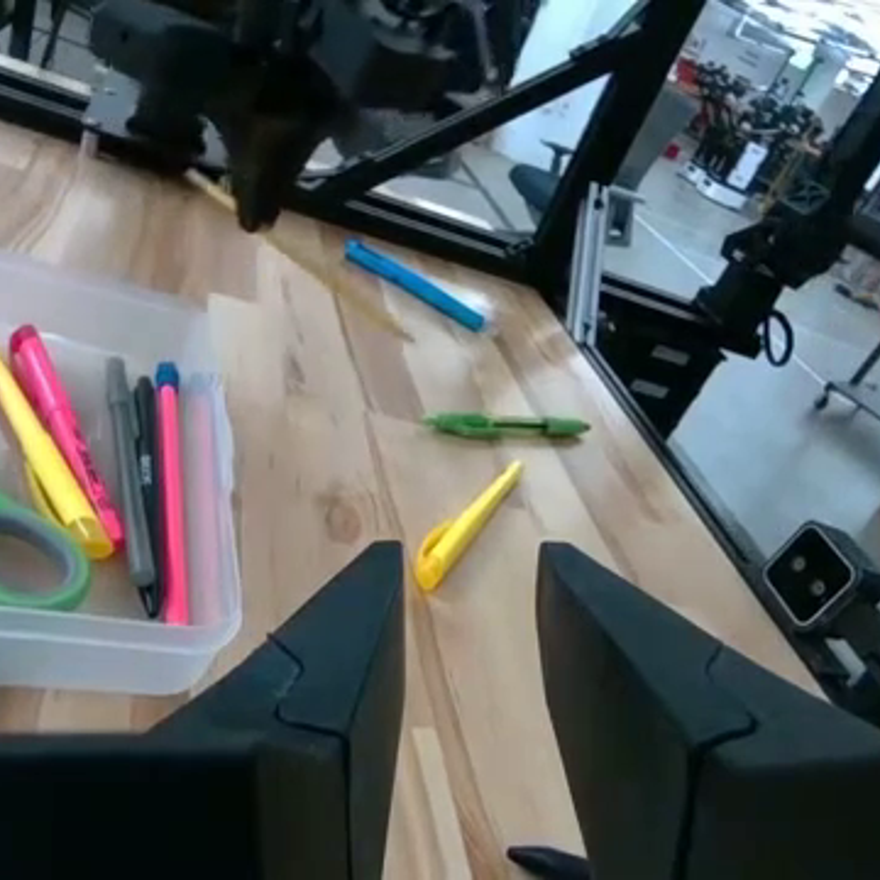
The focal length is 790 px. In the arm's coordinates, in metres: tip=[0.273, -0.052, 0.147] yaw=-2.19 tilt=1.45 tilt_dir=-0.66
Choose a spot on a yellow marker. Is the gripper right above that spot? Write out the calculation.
Yellow marker: at (42, 446)
Where the gripper would land: below the picture
Offset right in the picture ≈ -0.118 m
Offset up in the picture ≈ 0.181 m
Picture right, in the arm's axes = (cos(yaw), sin(yaw)) = (cos(-2.19), sin(-2.19)) = (-0.580, -0.814)
Picture up, in the arm's axes = (-sin(yaw), cos(yaw)) = (0.814, -0.580)
Move = offset right × picture right + offset up × picture up = -0.118 × (-0.580, -0.814) + 0.181 × (0.814, -0.580) = (0.216, -0.009) m
Target = tip + move = (0.273, -0.052) + (0.216, -0.009) = (0.489, -0.061) m
Distance to move = √(0.216² + (-0.009)²) = 0.216 m
Lined up (within 0.02 m)? 0.216 ≥ 0.02, so no
